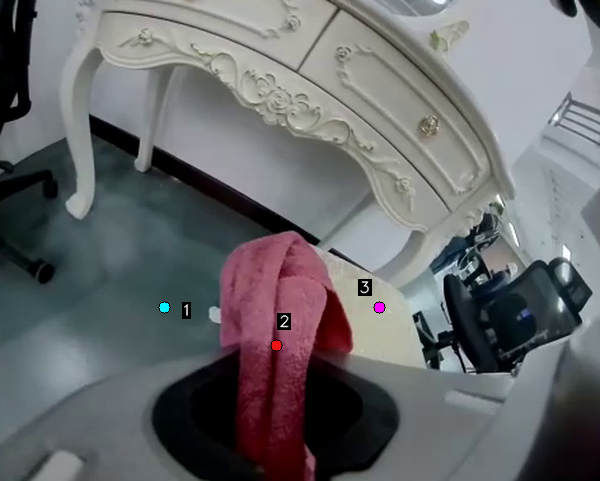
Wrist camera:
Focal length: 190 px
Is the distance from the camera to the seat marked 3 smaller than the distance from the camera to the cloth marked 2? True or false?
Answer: false
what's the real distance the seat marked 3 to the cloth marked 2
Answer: 28.2 centimeters
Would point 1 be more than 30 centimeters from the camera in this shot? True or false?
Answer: true
